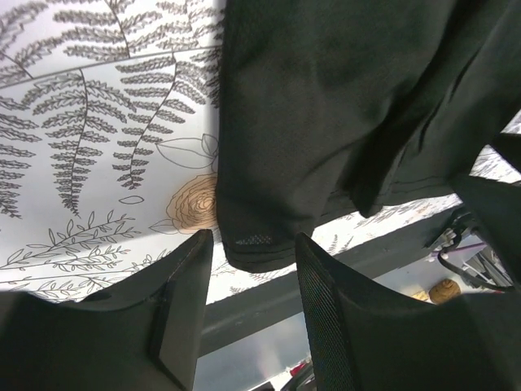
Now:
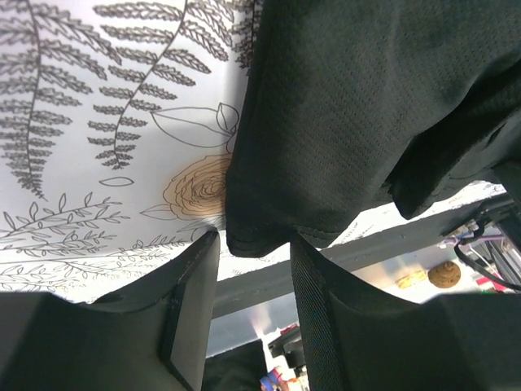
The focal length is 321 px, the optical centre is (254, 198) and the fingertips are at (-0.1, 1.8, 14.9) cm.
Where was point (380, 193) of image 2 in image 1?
[344, 201]
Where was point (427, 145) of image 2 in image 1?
[370, 154]
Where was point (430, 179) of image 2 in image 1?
[376, 180]
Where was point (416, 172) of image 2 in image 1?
[366, 177]
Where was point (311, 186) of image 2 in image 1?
[280, 196]
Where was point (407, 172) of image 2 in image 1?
[362, 179]
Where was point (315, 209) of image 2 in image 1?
[289, 217]
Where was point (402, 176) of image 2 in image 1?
[357, 182]
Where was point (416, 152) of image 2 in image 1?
[366, 161]
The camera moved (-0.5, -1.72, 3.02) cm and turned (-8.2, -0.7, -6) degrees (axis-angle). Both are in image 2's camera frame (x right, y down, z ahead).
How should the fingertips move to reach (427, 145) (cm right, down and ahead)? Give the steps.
In image 1: (370, 154)
Lens distortion: small
Corrected for the turn = (370, 154) rotated by (8.2, 0.7, 6) degrees = (384, 119)
Parallax in x = 384 - 427 = -43 px
Pixels from centre = 384 - 254 = 130 px
Depth = (focal length · move right - pixels from centre · move ahead) / parallax = (321 · (-0.5) - 130 · 3.02) / (-43) = (-160.5 - 392.6) / (-43) = -553.1 / (-43) = 12.9 cm
Right of the camera ≈ 7.1 cm
Down from the camera ≈ -2.2 cm
From the fingertips = (right, down, depth) - fingertips = (7.1, -2.2, 12.9) - (-0.1, 1.8, 14.9) = (7.2, -4.0, -2.0) cm
Between the fingers? no
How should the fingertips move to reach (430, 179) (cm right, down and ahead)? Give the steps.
In image 1: (376, 180)
Lens distortion: small
Corrected for the turn = (376, 180) rotated by (8.2, 0.7, 6) degrees = (386, 147)
Parallax in x = 386 - 430 = -44 px
Pixels from centre = 386 - 254 = 132 px
Depth = (focal length · move right - pixels from centre · move ahead) / parallax = (321 · (-0.5) - 132 · 3.02) / (-44) = (-160.5 - 398.64) / (-44) = -559.14 / (-44) = 12.7 cm
Right of the camera = (x - centre x) · depth / focal length = (430 - 254) · 12.7 / 321 = 7.0 cm
Down from the camera = (y - centre y) · depth / focal length = (179 - 198) · 12.7 / 321 = -0.8 cm
From the fingertips = (right, down, depth) - fingertips = (7.0, -0.8, 12.7) - (-0.1, 1.8, 14.9) = (7.1, -2.6, -2.2) cm
Between the fingers? no
